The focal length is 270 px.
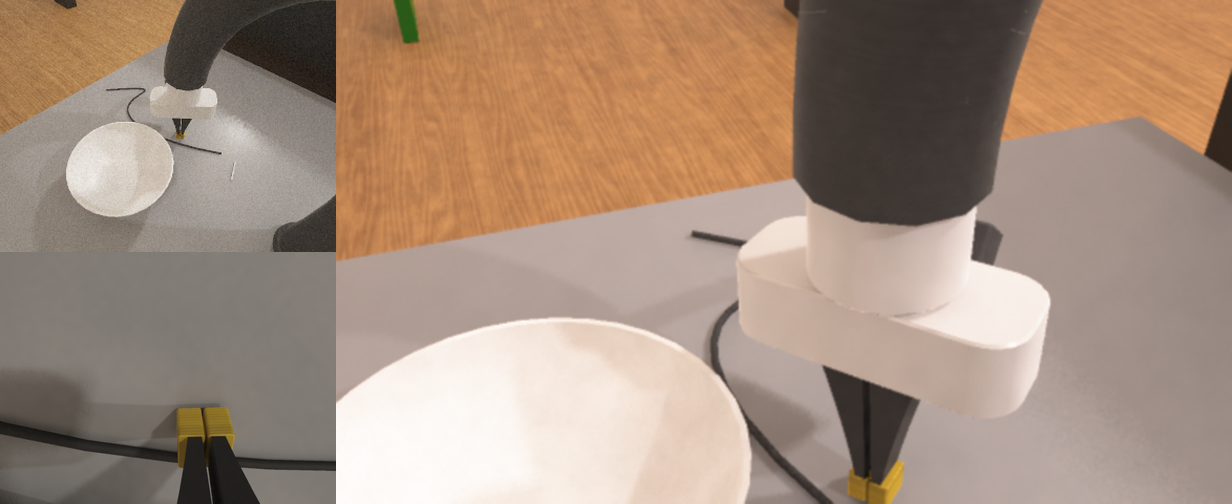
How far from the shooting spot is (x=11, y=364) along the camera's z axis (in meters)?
0.094

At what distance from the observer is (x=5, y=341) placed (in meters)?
0.088

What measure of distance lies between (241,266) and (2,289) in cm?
6.8

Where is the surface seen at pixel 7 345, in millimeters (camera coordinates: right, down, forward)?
(-53, -11, 89)

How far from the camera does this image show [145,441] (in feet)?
0.410

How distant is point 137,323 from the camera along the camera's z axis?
0.285ft

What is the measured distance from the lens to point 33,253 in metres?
0.072

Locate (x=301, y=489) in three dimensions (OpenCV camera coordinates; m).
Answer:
(0.079, 0.066, 0.163)

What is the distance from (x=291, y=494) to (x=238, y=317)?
0.427 ft

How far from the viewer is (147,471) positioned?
14.1 centimetres

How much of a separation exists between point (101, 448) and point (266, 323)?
84mm

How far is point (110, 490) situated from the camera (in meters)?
0.151

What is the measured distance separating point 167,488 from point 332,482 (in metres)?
0.096

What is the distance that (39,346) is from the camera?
9.0 centimetres

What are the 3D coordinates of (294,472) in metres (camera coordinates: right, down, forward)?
(0.069, 0.052, 0.150)

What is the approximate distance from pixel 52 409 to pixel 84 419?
0.013 m

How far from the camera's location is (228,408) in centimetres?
11.5
